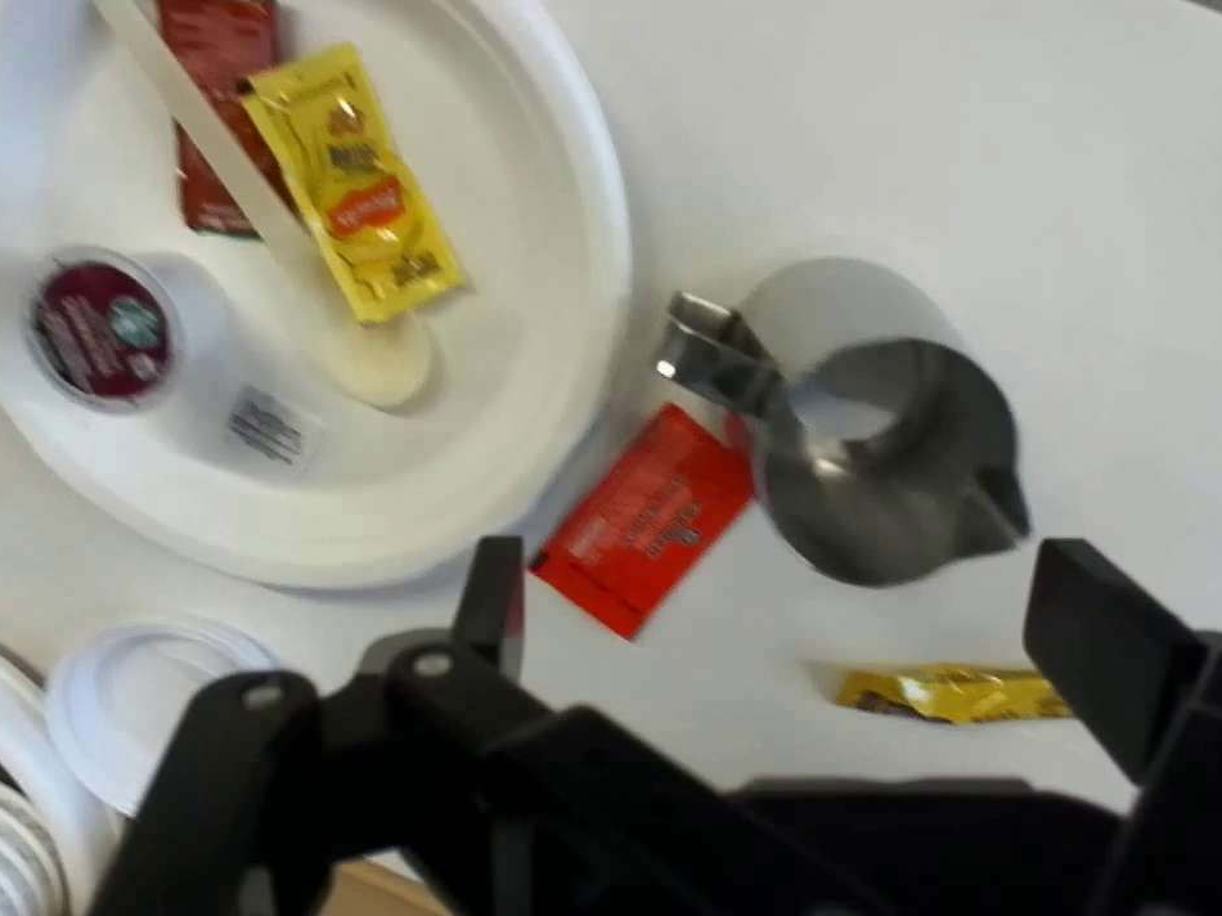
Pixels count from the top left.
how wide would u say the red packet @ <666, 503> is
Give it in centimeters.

around 4.6 centimeters

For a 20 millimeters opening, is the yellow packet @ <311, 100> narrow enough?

no

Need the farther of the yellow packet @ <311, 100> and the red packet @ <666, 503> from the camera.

the red packet

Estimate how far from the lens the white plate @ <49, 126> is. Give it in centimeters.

around 30.1 centimeters

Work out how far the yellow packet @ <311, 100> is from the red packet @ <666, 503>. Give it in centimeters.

around 17.5 centimeters

